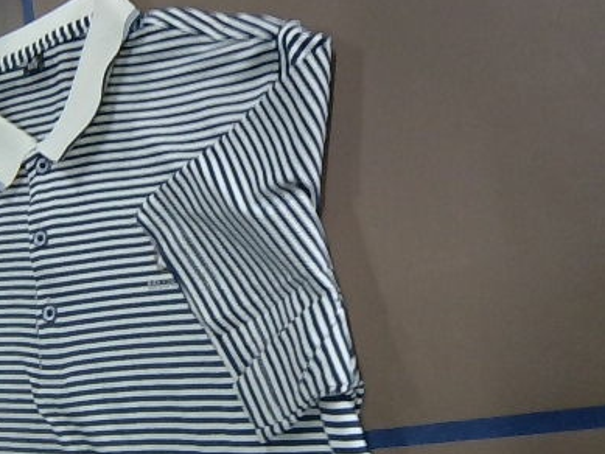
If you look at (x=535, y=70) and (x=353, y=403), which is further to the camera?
(x=353, y=403)

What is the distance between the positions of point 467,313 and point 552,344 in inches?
1.70

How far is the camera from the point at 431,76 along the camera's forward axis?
1.229 feet

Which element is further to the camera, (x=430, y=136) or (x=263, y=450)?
(x=263, y=450)

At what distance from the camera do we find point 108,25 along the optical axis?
1.542 feet

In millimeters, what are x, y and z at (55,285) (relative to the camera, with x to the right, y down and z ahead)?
(-161, 38, 483)

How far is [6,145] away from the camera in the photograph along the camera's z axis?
20.03 inches

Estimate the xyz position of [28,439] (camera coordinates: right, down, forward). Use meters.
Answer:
(-0.178, 0.138, 0.486)

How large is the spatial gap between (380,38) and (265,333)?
6.92 inches

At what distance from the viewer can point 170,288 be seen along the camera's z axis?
1.448 ft

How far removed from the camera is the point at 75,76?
481 millimetres

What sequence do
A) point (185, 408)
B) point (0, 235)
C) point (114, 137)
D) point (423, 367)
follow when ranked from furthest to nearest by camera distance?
point (0, 235), point (114, 137), point (185, 408), point (423, 367)

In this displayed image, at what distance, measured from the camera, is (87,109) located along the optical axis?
47.1cm

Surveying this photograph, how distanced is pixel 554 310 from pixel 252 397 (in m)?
0.167

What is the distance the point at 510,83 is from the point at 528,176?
0.049 m

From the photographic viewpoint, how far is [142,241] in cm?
45.4

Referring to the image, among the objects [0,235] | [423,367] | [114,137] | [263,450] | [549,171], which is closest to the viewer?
[549,171]

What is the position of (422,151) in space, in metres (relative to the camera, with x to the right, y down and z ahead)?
(0.063, -0.040, 0.374)

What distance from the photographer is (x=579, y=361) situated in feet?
1.083

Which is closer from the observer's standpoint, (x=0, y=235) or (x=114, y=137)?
(x=114, y=137)

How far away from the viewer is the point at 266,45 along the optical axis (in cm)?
41.5

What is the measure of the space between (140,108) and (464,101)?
0.210 meters

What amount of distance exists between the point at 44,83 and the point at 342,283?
26.6cm
